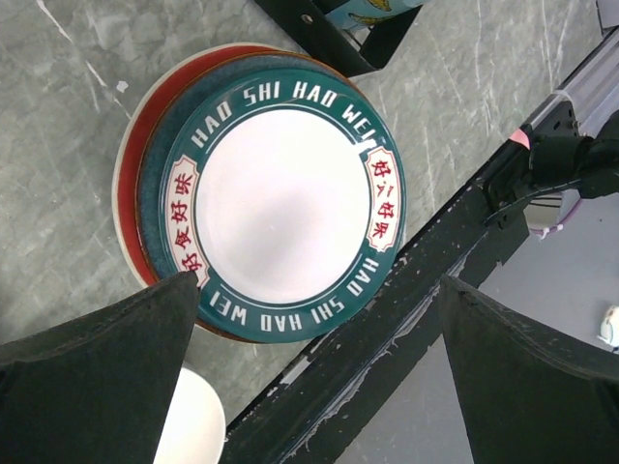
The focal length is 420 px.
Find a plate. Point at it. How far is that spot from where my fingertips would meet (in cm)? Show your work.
Where the fingertips would meet: pixel (316, 283), depth ≈ 14.9 cm
Plate: pixel (276, 202), depth ≈ 31.5 cm
Ahead = object depth − fingertip depth = 31.5 − 14.9 = 16.6 cm
Right of the fingertips ≈ -3.7 cm
Down from the fingertips ≈ -4.2 cm
Distance = √(ahead² + right² + down²) = √(16.6² + (-3.7)² + (-4.2)²) = 17.5 cm
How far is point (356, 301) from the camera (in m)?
0.350
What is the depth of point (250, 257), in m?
0.308
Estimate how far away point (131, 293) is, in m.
0.292
